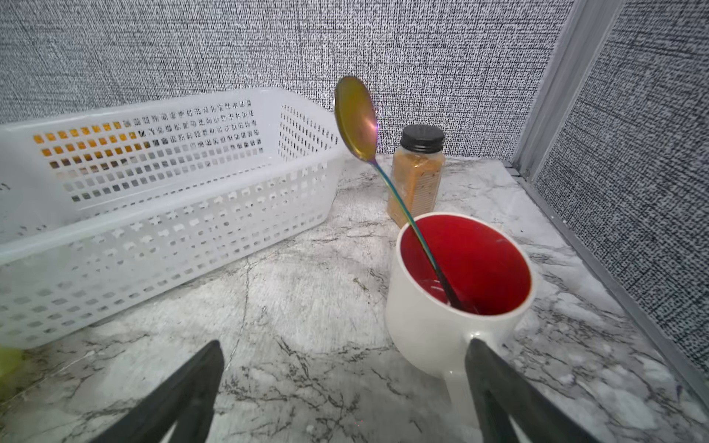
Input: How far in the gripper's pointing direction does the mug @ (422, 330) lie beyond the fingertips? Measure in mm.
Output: The mug @ (422, 330): 45 mm.
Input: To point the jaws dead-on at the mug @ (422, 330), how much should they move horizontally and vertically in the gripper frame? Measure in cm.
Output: Move the gripper 4.7 cm right and 4.0 cm down.
